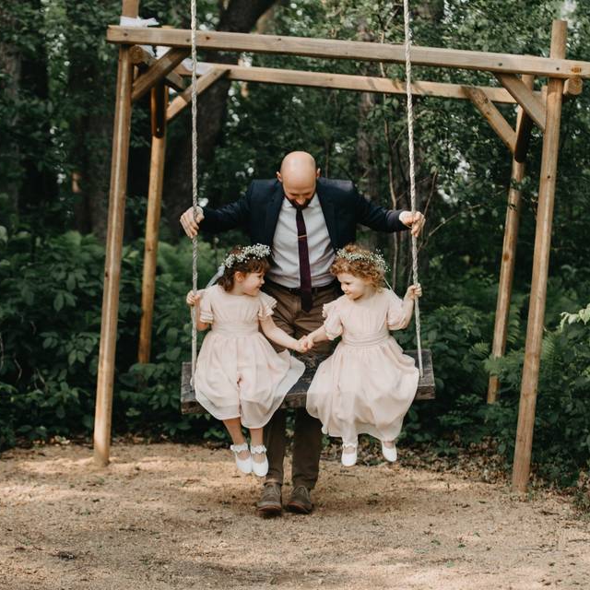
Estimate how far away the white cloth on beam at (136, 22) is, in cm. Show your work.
Opposite edges: (119, 21), (159, 23)
True span ≈ 25.4 cm
Span in pixels = √((159 − 119)² + (23 − 21)²) = 40 px
Focal length ≈ 1020 px
Depth = focal length × true span / span in pixels = 1020 × 25.4 / 40 = 647.7 cm
